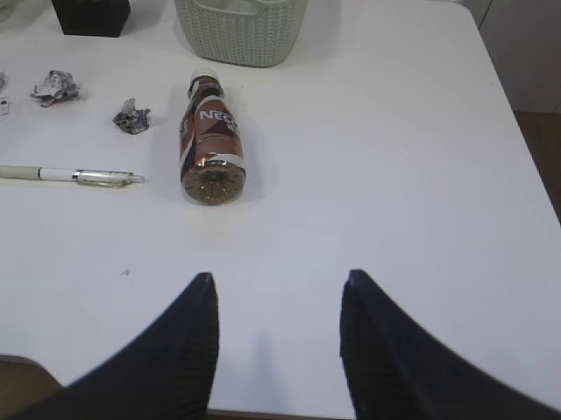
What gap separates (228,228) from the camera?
390 mm

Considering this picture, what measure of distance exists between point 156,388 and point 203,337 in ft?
0.097

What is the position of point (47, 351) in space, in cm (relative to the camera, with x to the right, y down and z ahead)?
(-17.2, 11.6, 31.7)

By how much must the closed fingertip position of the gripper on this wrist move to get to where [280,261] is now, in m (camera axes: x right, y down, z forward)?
(-0.001, 0.034, 0.251)

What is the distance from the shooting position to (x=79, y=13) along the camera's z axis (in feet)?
1.782

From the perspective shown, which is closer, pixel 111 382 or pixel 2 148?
pixel 111 382

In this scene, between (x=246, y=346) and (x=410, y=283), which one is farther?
(x=410, y=283)

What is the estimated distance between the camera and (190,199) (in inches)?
16.07

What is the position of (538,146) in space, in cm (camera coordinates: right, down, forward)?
(90.8, -16.6, 153.6)

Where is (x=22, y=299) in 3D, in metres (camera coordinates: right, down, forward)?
(-0.204, 0.084, 0.340)

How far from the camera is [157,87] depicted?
509 mm

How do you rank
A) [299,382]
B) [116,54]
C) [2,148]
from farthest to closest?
[116,54]
[2,148]
[299,382]

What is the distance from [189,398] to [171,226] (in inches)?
12.39

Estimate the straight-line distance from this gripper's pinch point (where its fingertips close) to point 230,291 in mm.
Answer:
242

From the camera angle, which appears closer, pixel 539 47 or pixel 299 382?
pixel 299 382

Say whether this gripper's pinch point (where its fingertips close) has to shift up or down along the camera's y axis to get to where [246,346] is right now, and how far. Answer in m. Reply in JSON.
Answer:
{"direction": "down", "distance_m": 0.091}

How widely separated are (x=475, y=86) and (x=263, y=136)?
282 mm

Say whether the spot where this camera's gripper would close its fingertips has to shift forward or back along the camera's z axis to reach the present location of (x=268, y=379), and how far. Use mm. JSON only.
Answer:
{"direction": "forward", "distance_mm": 192}

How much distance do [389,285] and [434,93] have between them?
27.8 centimetres

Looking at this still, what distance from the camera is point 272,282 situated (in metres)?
0.360

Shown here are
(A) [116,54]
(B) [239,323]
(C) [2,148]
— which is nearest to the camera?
(B) [239,323]

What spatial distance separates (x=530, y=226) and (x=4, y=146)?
522mm

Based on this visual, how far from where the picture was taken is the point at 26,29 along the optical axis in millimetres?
567

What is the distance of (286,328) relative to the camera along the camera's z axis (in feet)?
1.103

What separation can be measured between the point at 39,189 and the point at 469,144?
441 mm

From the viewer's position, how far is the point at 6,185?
0.407 meters

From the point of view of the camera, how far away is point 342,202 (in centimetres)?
41.5
